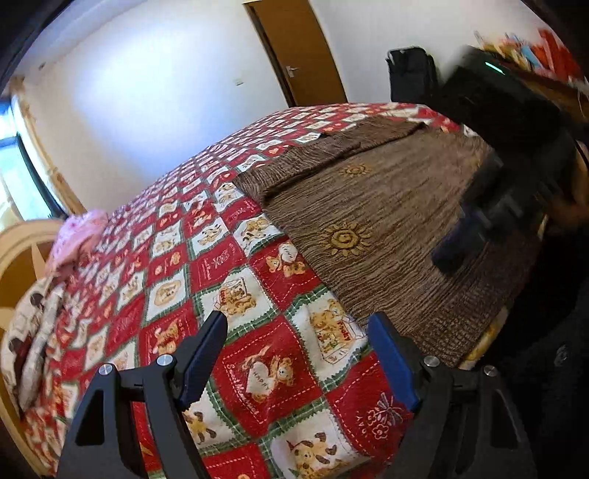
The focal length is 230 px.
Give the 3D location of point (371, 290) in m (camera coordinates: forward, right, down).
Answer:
(0.189, 0.064, 0.031)

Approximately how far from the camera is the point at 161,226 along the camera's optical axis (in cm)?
50.0

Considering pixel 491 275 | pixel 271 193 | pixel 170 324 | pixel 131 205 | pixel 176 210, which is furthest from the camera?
pixel 131 205

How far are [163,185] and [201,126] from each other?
99.8cm

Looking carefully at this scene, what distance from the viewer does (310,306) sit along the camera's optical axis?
199 mm

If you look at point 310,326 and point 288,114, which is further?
point 288,114

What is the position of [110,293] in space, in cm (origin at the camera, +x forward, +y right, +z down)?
(35.1, -38.9, 7.9)

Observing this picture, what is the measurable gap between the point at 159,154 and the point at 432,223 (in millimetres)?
1921

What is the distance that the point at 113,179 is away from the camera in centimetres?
130.7

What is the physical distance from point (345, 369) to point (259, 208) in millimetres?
275

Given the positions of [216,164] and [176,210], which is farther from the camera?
[216,164]

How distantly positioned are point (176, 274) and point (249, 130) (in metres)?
0.949

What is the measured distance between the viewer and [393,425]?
10.6 centimetres

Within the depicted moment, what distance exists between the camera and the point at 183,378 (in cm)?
7.2

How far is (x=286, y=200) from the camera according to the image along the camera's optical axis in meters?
0.336

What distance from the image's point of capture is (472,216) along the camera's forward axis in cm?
9.6

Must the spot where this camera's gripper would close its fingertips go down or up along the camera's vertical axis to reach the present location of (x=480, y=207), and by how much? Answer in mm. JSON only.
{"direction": "up", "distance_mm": 61}

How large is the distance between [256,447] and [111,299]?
40.4 cm

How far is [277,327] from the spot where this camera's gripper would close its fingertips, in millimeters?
70

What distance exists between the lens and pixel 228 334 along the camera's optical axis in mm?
199

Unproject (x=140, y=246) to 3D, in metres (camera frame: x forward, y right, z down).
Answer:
(0.454, -0.380, -0.021)

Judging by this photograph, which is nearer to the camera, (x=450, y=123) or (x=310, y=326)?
(x=310, y=326)

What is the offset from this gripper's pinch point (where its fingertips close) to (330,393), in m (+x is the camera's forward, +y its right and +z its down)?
(0.007, 0.024, 0.063)

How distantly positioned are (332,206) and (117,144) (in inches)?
75.50

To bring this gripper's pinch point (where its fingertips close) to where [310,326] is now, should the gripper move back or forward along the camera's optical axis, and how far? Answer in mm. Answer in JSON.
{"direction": "forward", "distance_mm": 54}

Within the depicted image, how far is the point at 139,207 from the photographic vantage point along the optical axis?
2.527ft

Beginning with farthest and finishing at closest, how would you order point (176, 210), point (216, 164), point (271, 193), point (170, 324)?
point (216, 164) → point (176, 210) → point (271, 193) → point (170, 324)
